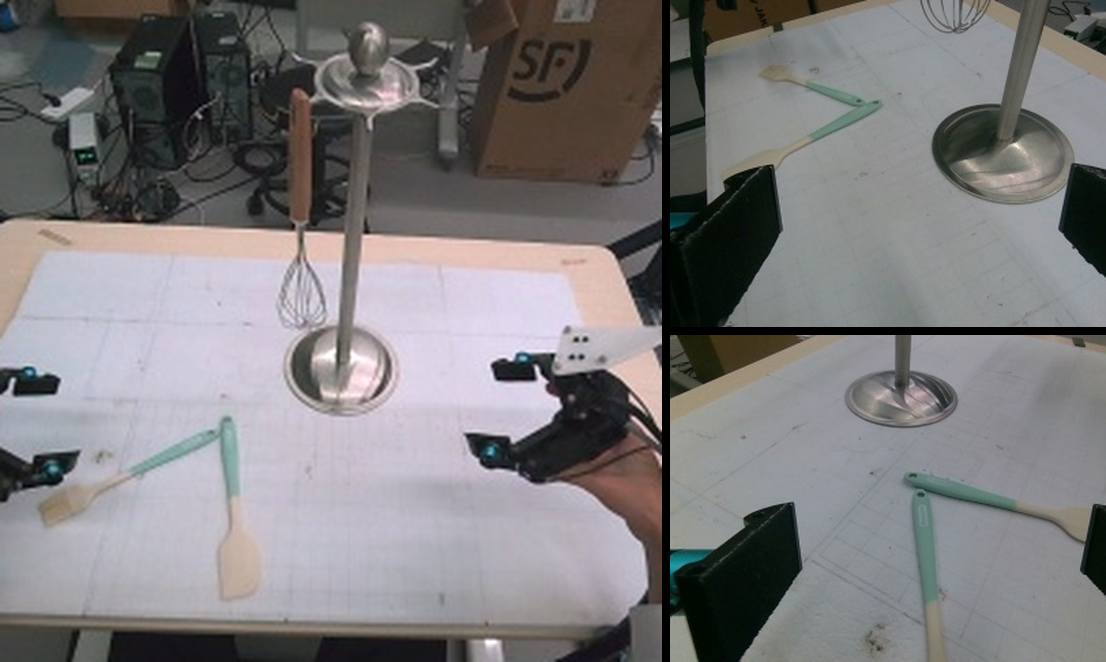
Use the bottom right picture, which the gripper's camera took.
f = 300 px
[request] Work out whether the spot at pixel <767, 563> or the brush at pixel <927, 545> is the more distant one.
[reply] brush at pixel <927, 545>
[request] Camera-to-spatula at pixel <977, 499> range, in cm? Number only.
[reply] 26.4
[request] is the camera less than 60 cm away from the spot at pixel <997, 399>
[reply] yes
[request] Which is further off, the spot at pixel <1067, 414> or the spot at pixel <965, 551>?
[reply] spot at pixel <1067, 414>
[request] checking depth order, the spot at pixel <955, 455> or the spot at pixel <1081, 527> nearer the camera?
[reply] spot at pixel <1081, 527>
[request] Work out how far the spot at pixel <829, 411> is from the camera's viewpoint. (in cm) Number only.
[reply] 37.1
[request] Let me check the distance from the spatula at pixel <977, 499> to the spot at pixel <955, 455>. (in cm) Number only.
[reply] 6.8
